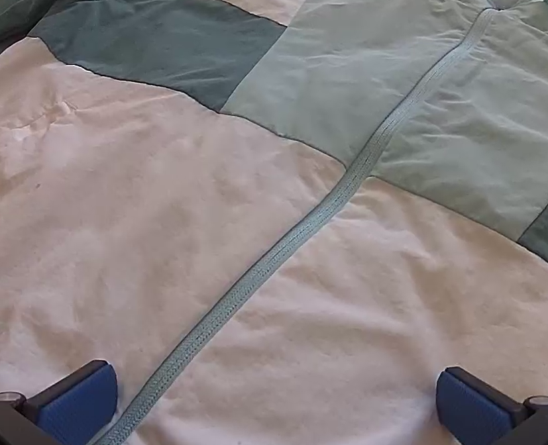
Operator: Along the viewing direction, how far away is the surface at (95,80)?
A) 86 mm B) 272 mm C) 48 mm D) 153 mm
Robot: B
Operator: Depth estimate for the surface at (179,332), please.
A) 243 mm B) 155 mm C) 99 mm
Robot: B
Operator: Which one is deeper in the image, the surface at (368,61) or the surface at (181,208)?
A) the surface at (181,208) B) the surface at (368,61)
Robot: B
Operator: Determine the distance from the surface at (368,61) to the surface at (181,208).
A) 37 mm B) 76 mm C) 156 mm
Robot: C
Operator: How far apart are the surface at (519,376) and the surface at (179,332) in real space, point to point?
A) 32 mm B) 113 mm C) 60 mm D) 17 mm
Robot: B
